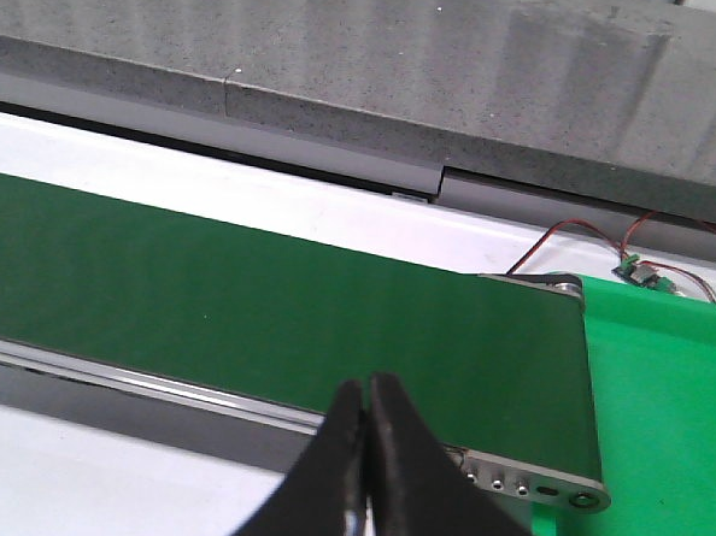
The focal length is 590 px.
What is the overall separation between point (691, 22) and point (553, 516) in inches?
34.83

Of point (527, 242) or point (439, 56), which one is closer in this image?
point (527, 242)

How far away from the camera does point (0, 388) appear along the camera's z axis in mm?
388

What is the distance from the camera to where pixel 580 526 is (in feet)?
1.222

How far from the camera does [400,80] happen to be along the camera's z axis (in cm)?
63.4

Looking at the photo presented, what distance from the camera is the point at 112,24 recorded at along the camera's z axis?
25.86 inches

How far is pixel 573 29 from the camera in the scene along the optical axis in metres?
0.832

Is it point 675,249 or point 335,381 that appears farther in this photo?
point 675,249

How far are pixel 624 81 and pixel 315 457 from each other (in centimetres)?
74.5

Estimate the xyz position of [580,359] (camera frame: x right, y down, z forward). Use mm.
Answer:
(145, 60, 390)

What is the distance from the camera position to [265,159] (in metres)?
0.642

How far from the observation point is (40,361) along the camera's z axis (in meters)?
0.356

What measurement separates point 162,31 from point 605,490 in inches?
24.22

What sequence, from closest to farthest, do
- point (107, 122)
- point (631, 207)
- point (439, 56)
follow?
point (631, 207), point (107, 122), point (439, 56)

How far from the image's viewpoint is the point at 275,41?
675 mm

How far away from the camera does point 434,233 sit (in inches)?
23.22

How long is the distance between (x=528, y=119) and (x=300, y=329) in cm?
35.2

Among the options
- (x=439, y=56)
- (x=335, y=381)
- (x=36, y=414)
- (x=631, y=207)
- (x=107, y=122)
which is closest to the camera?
(x=335, y=381)

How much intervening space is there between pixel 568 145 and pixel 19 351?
48.0 cm

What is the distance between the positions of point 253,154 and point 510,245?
28.7 cm

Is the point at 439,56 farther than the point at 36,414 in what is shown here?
Yes

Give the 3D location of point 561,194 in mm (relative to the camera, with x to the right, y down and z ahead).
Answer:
(204, -74, 596)

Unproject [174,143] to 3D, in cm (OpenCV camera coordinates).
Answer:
(-20.0, -13.5, 65.0)
